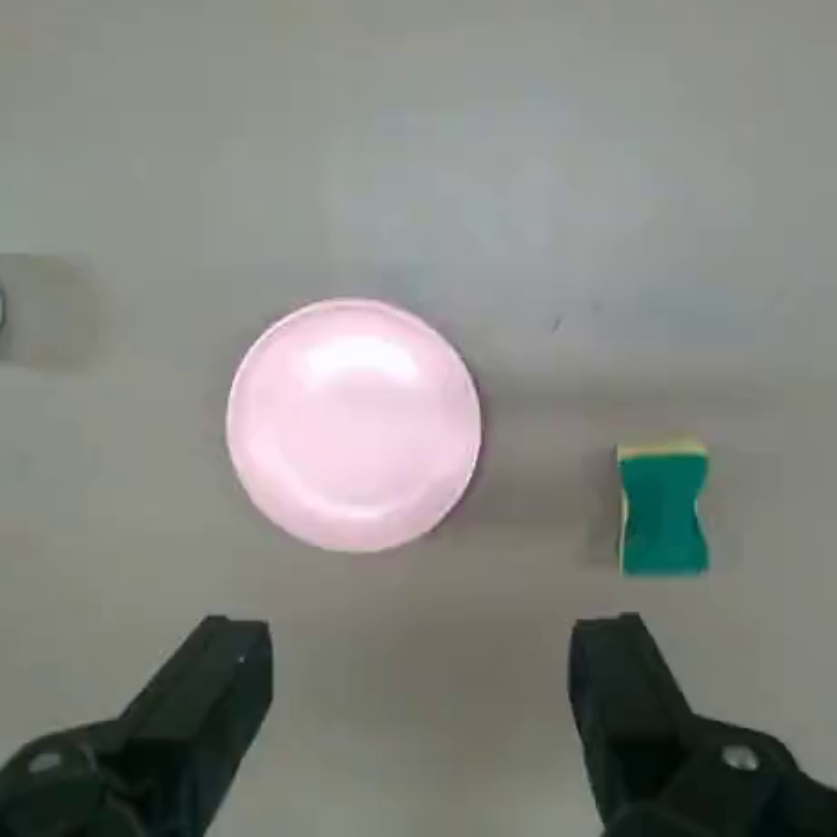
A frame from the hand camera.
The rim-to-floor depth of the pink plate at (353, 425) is 1.5 centimeters.
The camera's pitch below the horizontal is 77 degrees.
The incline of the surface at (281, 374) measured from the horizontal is 20 degrees.
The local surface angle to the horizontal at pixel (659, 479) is 5 degrees.
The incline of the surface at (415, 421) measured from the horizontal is 5 degrees.
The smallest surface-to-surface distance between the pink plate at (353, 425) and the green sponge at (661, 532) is 10.8 centimeters.
